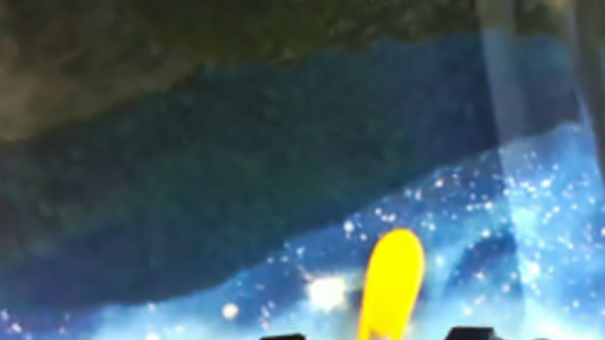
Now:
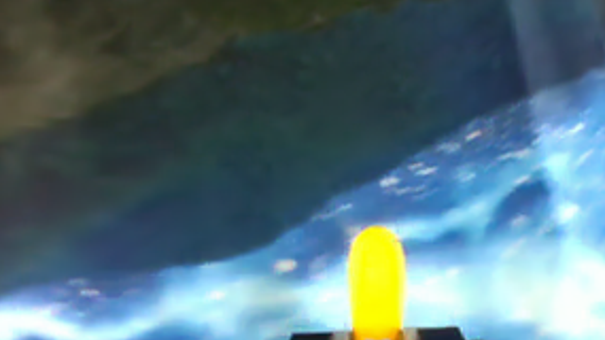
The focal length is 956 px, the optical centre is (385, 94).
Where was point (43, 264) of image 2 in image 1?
out of view
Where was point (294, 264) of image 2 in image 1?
[236, 310]
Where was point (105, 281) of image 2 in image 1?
[36, 316]
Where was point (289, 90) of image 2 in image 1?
[253, 125]
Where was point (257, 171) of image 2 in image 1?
[214, 207]
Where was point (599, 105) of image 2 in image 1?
[569, 160]
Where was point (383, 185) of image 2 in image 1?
[344, 230]
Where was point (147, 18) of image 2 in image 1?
[112, 41]
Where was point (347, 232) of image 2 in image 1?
[303, 279]
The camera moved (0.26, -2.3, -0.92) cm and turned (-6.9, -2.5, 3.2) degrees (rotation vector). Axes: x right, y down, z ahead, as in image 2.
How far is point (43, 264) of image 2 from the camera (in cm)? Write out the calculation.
Match in image 1: out of view, so can't triangulate
Estimated depth ~ 30.8 cm
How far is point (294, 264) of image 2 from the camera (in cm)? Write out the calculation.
Match in image 1: (236, 310)
Lens distortion: small
Corrected for the turn = (236, 310) rotated by (6.9, 2.5, -3.2) degrees = (290, 197)
Disparity in y = 197 - 264 = -67 px
Pixels from centre = 197 - 94 = 103 px
Depth = (focal length * move down - pixels from centre * move ahead) / disparity = (956 * (-2.3) - 103 * (-0.92)) / (-67) = (-2198.8 - (-94.76)) / (-67) = -2104.04 / (-67) = 31.4 cm
